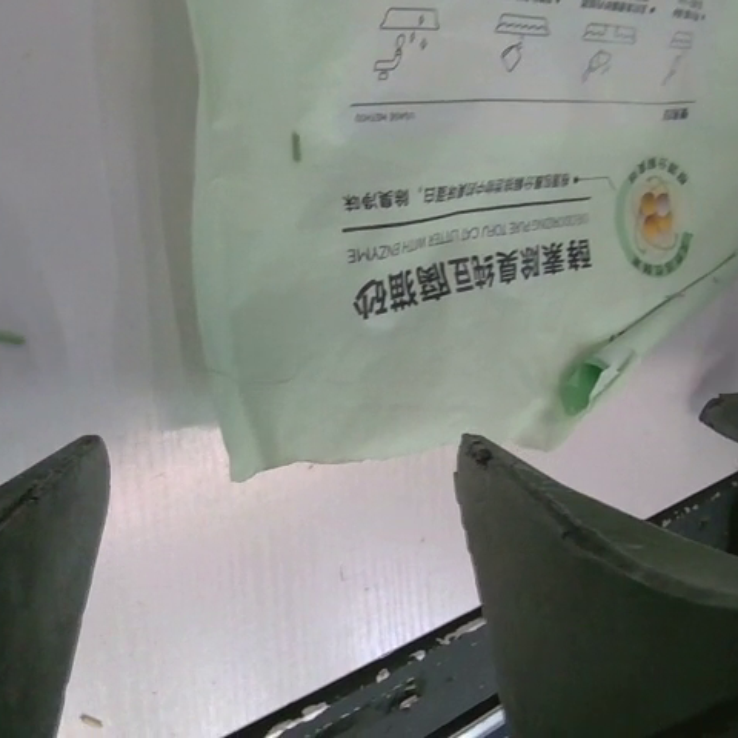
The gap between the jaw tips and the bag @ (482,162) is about 13 centimeters.
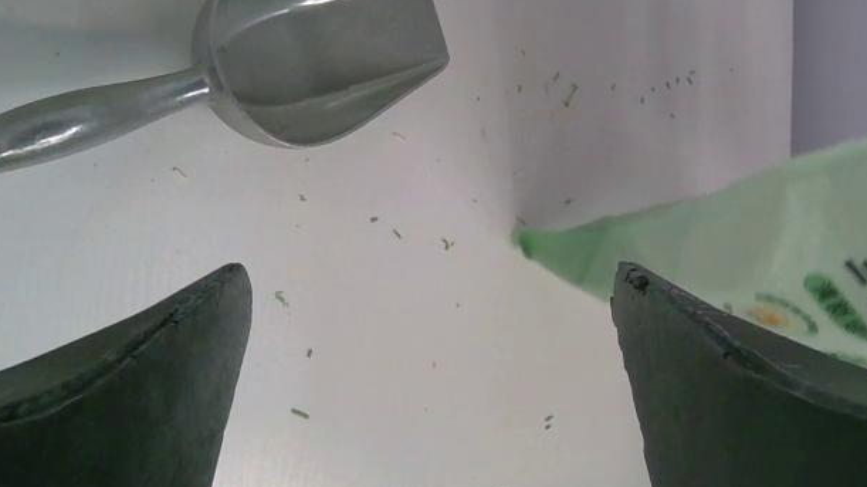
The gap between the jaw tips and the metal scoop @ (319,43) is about 20 centimeters.
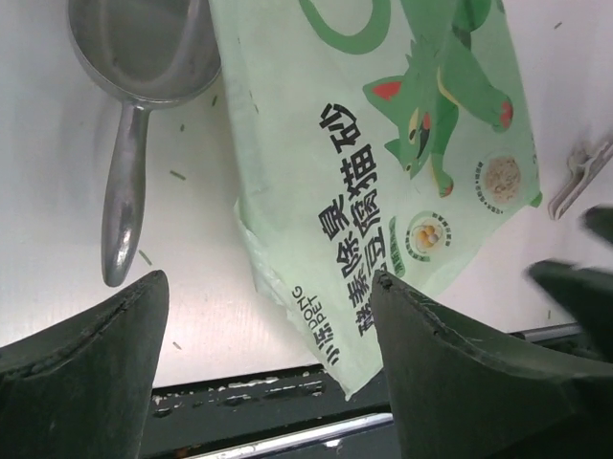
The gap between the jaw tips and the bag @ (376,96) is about 15 centimeters.
